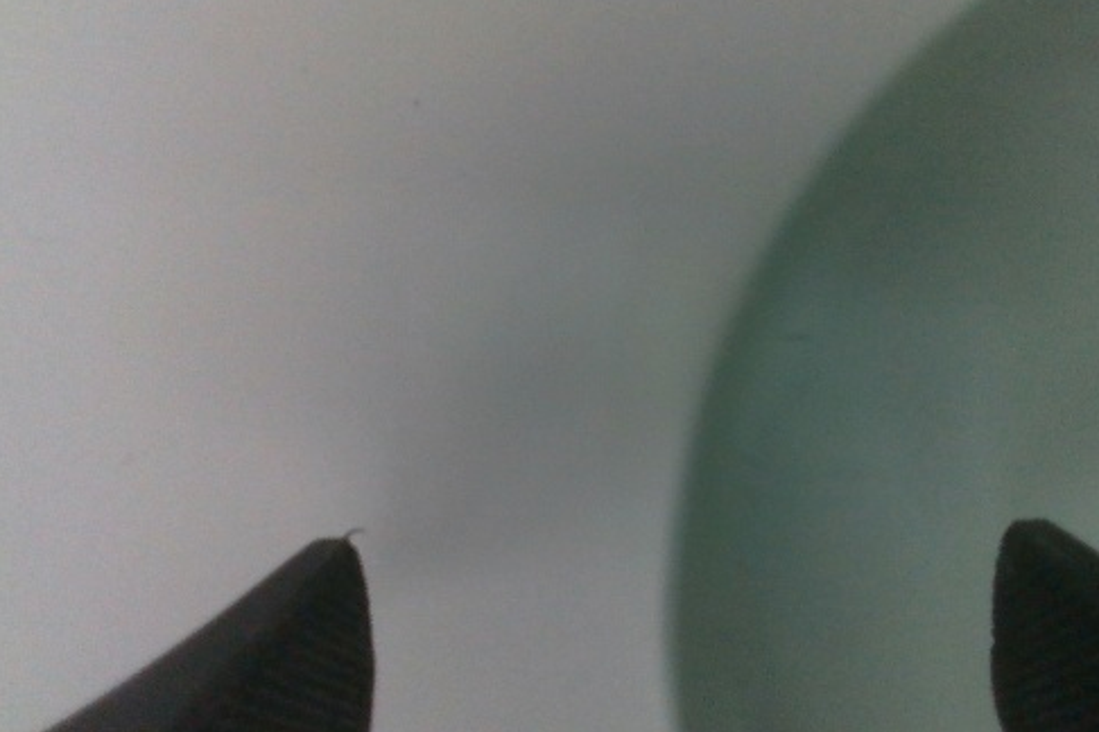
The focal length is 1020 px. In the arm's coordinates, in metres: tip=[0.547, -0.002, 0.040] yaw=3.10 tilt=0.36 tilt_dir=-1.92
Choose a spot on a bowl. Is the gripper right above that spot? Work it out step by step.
Bowl: pixel (1057, 326)
Going straight down, the gripper lands at: (659, 537)
Error right in the image ≈ 0.062 m
Error up in the image ≈ 0.029 m
Image right, in the arm's axes = (cos(yaw), sin(yaw)) = (cos(3.10), sin(3.10)) = (-0.999, 0.042)
Image up, in the arm's axes = (-sin(yaw), cos(yaw)) = (-0.042, -0.999)
Move = error right * image right + error up * image up = 0.062 * (-0.999, 0.042) + 0.029 * (-0.042, -0.999) = (-0.063, -0.026) m
Target = tip + move = (0.547, -0.002) + (-0.063, -0.026) = (0.484, -0.028) m
Distance to move = sqrt((-0.063)^2 + (-0.026)^2) = 0.068 m
Lined up (within 0.02 m)? 0.068 >= 0.02, so no
